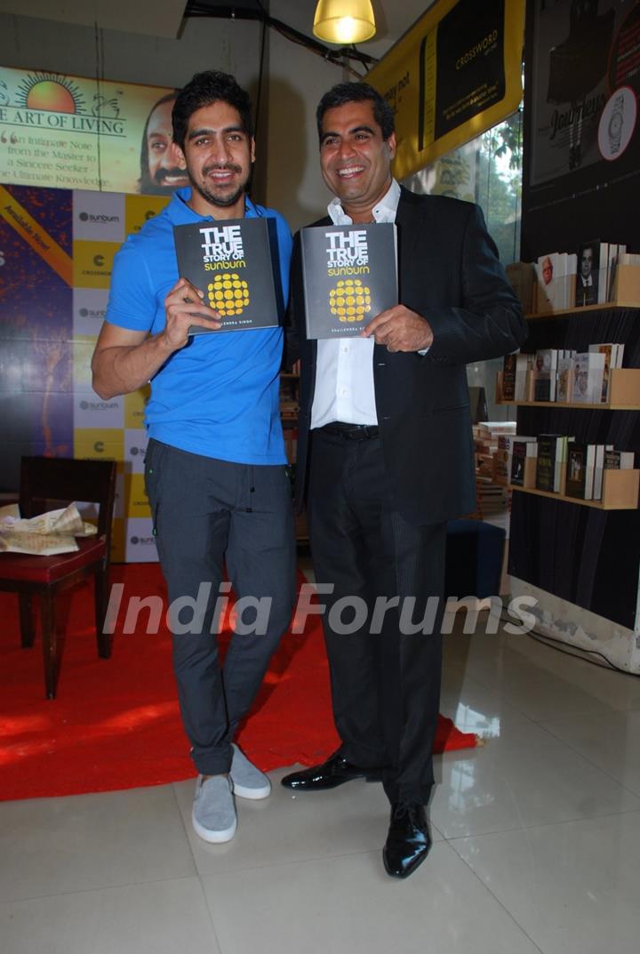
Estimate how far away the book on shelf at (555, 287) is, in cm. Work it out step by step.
Opposite edges: (555, 253), (555, 313)
Physical size ~ 25.5 cm
Apparent size = 313 - 253 = 60 px
Focal length ~ 780 px
Distance = focal length * physical size / apparent size = 780 * 25.5 / 60 = 331.5 cm
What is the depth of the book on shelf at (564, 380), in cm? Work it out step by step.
Opposite edges: (566, 350), (563, 403)
Physical size ~ 22.2 cm
Apparent size = sqrt((566 - 563)**2 + (403 - 350)**2) = 53 px
Distance = focal length * physical size / apparent size = 780 * 22.2 / 53 = 326.7 cm
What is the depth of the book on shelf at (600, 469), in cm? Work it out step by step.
Opposite edges: (605, 446), (594, 500)
Physical size ~ 22.2 cm
Apparent size = sqrt((605 - 594)**2 + (500 - 446)**2) = 55 px
Distance = focal length * physical size / apparent size = 780 * 22.2 / 55 = 314.8 cm
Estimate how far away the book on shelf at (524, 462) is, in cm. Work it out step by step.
Opposite edges: (525, 437), (521, 488)
Physical size ~ 23.1 cm
Apparent size = sqrt((525 - 521)**2 + (488 - 437)**2) = 51 px
Distance = focal length * physical size / apparent size = 780 * 23.1 / 51 = 353.3 cm
